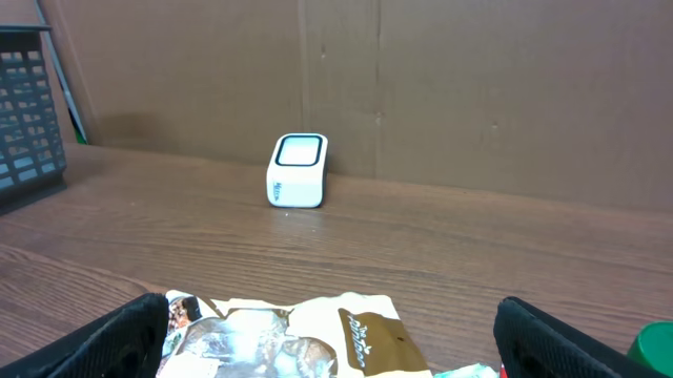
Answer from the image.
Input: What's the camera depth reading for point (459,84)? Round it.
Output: 54 centimetres.
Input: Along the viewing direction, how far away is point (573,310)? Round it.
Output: 34 centimetres.
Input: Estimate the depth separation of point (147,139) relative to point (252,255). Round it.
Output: 43 centimetres.
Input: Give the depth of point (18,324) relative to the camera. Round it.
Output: 34 centimetres.
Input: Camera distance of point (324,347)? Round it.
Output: 27 centimetres.
